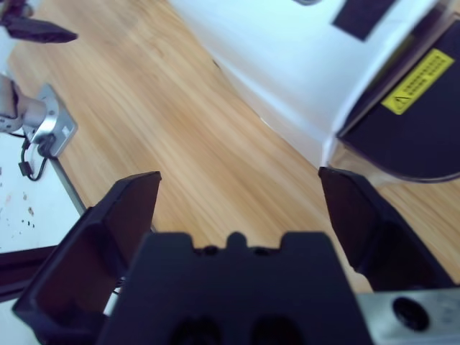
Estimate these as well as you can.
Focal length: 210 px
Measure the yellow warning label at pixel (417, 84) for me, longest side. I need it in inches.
Roughly 1.8 in at its longest.
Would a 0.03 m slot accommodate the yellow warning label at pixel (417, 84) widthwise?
yes
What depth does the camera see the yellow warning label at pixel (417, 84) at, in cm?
That's 12.8 cm.
